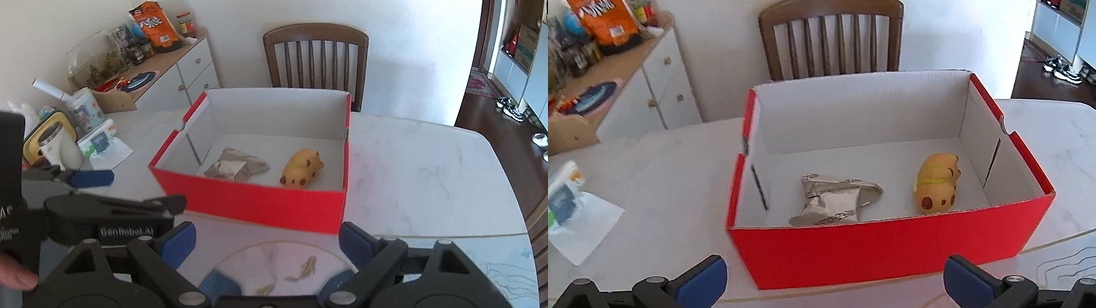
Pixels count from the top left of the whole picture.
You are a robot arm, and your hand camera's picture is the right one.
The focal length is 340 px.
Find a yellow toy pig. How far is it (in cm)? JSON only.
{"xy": [937, 184], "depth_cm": 34.2}
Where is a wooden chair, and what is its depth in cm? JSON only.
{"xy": [832, 3], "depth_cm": 92.5}
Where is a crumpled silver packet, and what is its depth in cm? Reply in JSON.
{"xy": [835, 199], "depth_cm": 34.0}
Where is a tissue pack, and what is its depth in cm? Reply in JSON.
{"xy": [558, 204], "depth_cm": 34.0}
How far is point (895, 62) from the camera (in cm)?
103.9
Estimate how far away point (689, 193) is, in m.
0.412
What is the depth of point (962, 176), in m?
0.401
